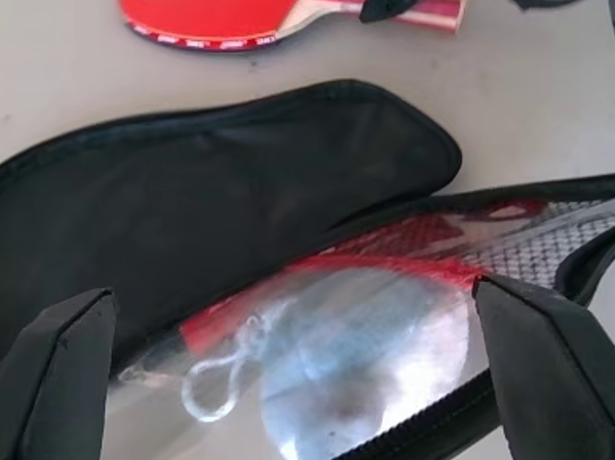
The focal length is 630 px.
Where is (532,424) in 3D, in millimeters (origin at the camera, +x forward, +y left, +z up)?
(98, -34, -30)

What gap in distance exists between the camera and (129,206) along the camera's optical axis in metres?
0.336

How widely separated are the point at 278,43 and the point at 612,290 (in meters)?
0.263

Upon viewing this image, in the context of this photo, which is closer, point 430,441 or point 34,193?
point 430,441

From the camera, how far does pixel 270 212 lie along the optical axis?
1.090ft

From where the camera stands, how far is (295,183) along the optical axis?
346mm

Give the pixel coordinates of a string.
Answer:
(191, 393)

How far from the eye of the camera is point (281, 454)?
0.252 m

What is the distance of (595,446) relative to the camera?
0.080 metres

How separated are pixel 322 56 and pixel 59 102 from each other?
0.175m

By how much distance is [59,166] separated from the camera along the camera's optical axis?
1.158 feet

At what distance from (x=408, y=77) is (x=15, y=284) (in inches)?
10.56

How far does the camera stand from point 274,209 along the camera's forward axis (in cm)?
33.4

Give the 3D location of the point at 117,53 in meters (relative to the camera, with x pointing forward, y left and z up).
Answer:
(0.435, 0.132, 0.122)

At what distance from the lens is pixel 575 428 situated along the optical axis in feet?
0.279

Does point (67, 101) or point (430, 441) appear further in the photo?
point (67, 101)

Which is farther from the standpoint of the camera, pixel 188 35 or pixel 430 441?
pixel 188 35

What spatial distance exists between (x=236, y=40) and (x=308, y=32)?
2.09 inches
